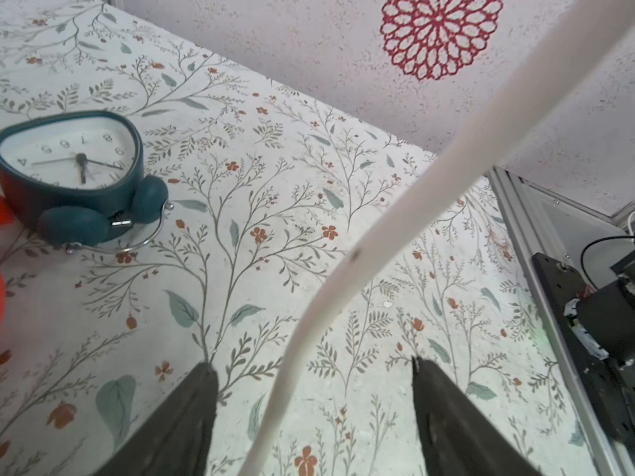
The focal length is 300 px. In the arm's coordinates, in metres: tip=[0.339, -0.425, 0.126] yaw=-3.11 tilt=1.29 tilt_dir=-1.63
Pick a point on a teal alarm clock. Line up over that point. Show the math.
Teal alarm clock: pixel (67, 162)
Going straight down, the gripper lands at: (259, 450)
Gap right in the image ~ -0.157 m
Gap up in the image ~ 0.130 m
Image right, in the arm's axes = (cos(yaw), sin(yaw)) = (cos(-3.11), sin(-3.11)) = (-1.000, -0.032)
Image up, in the arm's axes = (-sin(yaw), cos(yaw)) = (0.032, -1.000)
Move = gap right * image right + gap up * image up = -0.157 * (-1.000, -0.032) + 0.130 * (0.032, -1.000) = (0.161, -0.125) m
Goal = tip + move = (0.339, -0.425) + (0.161, -0.125) = (0.500, -0.550) m
Length of the move = sqrt(0.161**2 + (-0.125)**2) = 0.204 m
Lined up to begin with (within 0.02 m)? 0.204 >= 0.02, so no
